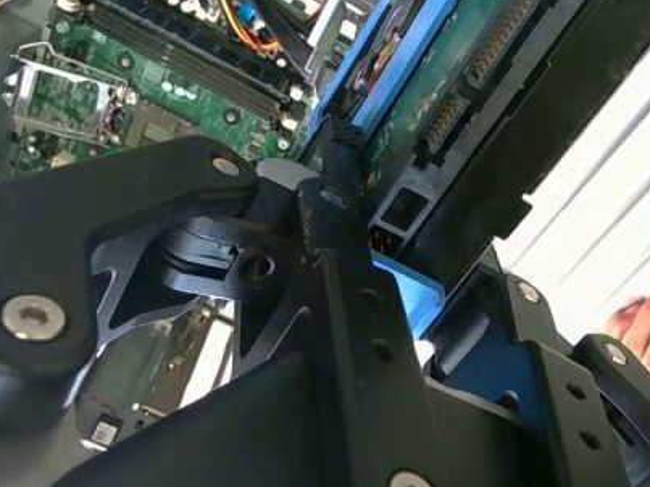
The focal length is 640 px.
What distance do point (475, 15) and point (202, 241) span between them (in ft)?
0.215

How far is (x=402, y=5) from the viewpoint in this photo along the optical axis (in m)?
0.164

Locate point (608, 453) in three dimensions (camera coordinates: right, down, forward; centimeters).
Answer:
(3.9, 2.9, 8.6)

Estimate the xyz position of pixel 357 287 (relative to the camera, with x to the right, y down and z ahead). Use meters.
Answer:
(0.005, 0.006, 0.094)

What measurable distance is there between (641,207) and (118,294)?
430 millimetres

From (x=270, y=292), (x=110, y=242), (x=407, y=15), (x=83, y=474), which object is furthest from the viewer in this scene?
(x=407, y=15)

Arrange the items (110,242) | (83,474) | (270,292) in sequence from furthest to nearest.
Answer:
(270,292)
(110,242)
(83,474)

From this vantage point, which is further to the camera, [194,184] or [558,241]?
[558,241]

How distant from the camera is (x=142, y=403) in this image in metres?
0.429

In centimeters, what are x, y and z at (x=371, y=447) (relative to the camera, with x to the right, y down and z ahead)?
(0.5, 2.2, 7.0)

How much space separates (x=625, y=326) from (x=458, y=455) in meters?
0.458

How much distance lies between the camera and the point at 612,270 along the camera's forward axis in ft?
1.565

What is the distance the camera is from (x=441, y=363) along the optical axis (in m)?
0.132

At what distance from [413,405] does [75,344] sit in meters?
0.039

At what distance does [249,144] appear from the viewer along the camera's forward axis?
434 mm

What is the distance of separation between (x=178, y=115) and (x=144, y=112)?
0.023 m

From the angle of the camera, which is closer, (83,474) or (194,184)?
(83,474)

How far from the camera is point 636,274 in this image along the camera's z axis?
476 mm

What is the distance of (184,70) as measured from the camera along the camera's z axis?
40.2 cm

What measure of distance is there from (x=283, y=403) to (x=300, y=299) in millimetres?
24

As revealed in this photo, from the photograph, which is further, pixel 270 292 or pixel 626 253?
pixel 626 253

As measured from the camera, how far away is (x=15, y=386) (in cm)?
6.6

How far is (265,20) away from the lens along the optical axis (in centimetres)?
32.7
